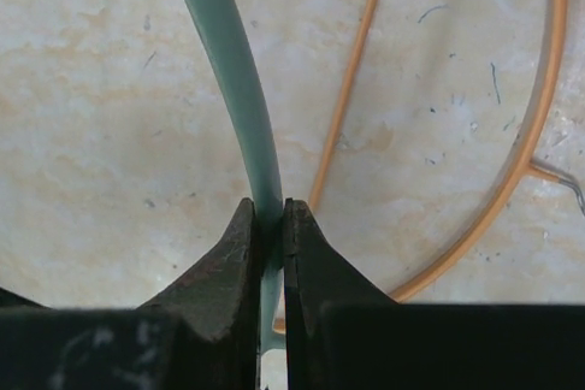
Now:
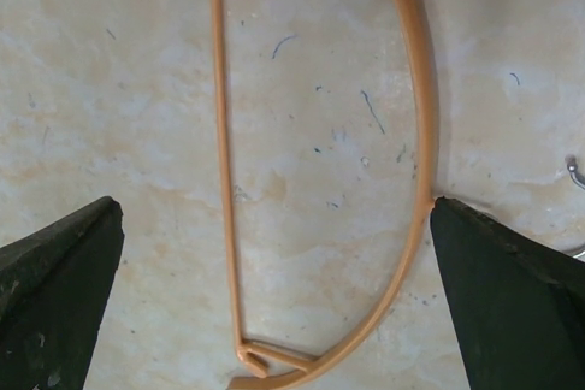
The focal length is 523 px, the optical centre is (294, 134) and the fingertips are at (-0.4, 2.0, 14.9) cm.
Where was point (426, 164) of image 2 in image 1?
[534, 135]
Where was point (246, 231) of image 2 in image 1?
[336, 177]
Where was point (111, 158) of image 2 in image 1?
[216, 91]
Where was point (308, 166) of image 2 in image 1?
[419, 124]
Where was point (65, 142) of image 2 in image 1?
[170, 69]
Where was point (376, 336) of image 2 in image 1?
[432, 286]
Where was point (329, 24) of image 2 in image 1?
[480, 2]
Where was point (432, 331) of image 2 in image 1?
[486, 285]
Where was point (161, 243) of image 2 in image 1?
[240, 180]
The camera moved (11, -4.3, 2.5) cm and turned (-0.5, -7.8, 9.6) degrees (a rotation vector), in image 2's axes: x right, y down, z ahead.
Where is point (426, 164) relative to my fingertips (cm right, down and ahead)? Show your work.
In image 1: (534, 135)
Lens distortion: small
With the camera's turn undone = (534, 135) rotated by (0.5, 7.8, -9.6) degrees = (622, 81)
Shift in x = 622 - 426 = 196 px
Pixels from centre = 622 - 294 = 328 px
Depth = (focal length * move right - pixels from centre * move ahead) / shift = (523 * 11 - 328 * 2.5) / 196 = (5753 - 820) / 196 = 4933 / 196 = 25.2 cm
Right of the camera = (x - centre x) * depth / focal length = (426 - 294) * 25.2 / 523 = 6.4 cm
Down from the camera = (y - centre y) * depth / focal length = (164 - 134) * 25.2 / 523 = 1.4 cm
Offset = (right, down, depth) - fingertips = (6.4, 1.4, 25.2) - (-0.4, 2.0, 14.9) = (6.8, -0.6, 10.3) cm
Between the fingers? no
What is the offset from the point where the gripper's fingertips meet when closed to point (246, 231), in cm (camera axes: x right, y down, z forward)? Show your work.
In image 1: (336, 177)
Lens distortion: small
With the camera's turn undone = (336, 177) rotated by (0.5, 7.8, -9.6) degrees = (415, 159)
Shift in x = 415 - 246 = 169 px
Pixels from centre = 415 - 294 = 121 px
Depth = (focal length * move right - pixels from centre * move ahead) / shift = (523 * 11 - 121 * 2.5) / 169 = (5753 - 302.5) / 169 = 5450.5 / 169 = 32.3 cm
Right of the camera = (x - centre x) * depth / focal length = (246 - 294) * 32.3 / 523 = -3.0 cm
Down from the camera = (y - centre y) * depth / focal length = (231 - 134) * 32.3 / 523 = 6.0 cm
Offset = (right, down, depth) - fingertips = (-3.0, 6.0, 32.3) - (-0.4, 2.0, 14.9) = (-2.6, 4.0, 17.4) cm
Between the fingers? no
